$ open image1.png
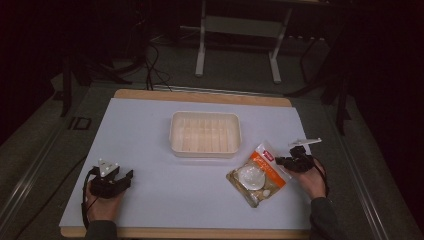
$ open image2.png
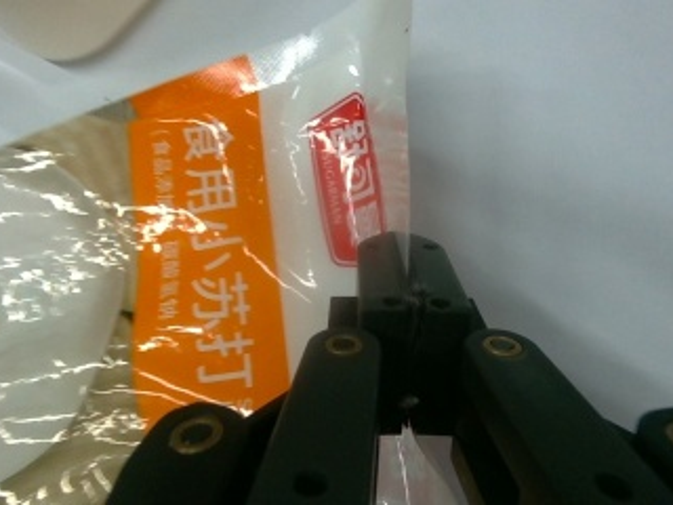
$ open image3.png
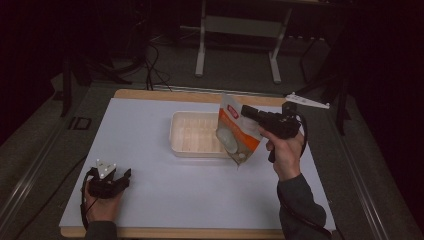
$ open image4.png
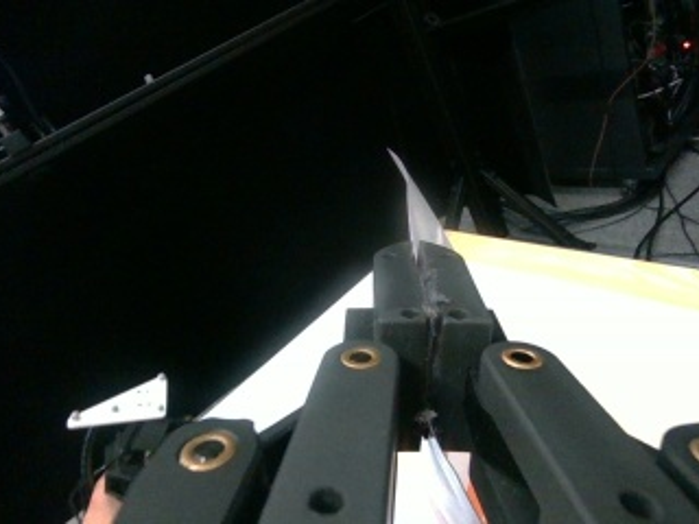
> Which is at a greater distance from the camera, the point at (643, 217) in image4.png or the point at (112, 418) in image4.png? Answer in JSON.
{"answer": "point at (643, 217) in image4.png"}
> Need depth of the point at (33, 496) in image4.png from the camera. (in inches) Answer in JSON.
{"answer_in": 41.2}
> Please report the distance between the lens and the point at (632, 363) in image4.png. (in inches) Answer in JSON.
{"answer_in": 15.2}
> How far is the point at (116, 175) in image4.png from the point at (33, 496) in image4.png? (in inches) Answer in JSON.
{"answer_in": 28.5}
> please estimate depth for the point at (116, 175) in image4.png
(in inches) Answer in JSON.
{"answer_in": 40.8}
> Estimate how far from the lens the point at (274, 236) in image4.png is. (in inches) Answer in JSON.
{"answer_in": 50.1}
